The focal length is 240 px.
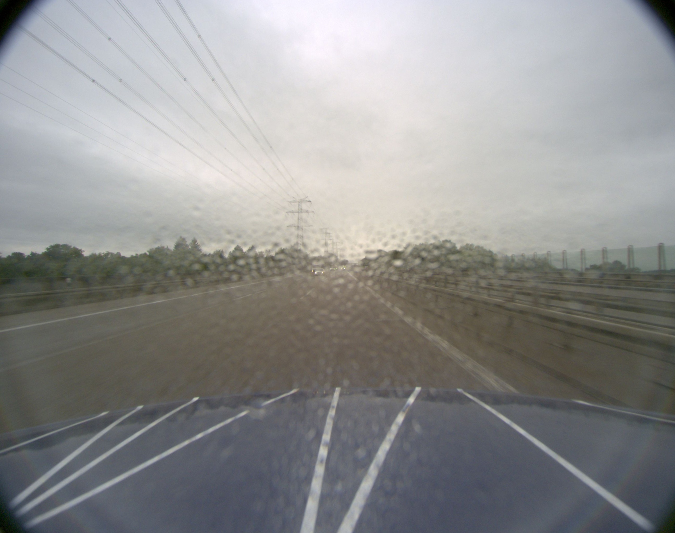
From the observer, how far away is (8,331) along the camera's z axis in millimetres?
7216

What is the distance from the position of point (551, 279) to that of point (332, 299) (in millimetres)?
30363

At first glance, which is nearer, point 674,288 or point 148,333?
point 148,333

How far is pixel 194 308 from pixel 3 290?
8.95 meters

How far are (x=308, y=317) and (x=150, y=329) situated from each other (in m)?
4.68

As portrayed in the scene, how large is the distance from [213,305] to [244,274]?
27863 millimetres

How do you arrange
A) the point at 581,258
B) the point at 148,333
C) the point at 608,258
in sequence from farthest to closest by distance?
the point at 581,258 → the point at 608,258 → the point at 148,333

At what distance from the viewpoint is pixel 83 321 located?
8.45 m

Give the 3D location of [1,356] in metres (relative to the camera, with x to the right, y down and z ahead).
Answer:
(-7.17, 1.86, 5.05)

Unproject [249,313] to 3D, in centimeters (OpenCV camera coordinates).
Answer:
(-342, 170, 905)

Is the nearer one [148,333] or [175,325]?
[148,333]

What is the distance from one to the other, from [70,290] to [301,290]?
12.5 m

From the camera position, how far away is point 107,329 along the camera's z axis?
725 cm

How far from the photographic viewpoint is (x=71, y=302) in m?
12.8

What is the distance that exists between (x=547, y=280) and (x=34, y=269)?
114836 mm

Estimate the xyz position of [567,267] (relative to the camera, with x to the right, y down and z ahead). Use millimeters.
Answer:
(25824, -222, 26789)

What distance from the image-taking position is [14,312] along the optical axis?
10184mm

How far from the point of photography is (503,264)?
1453 inches

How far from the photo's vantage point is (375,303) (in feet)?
34.7

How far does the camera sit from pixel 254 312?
31.2ft

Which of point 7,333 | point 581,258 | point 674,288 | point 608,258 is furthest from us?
point 581,258

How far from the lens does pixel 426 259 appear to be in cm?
7609

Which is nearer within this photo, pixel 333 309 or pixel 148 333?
pixel 148 333
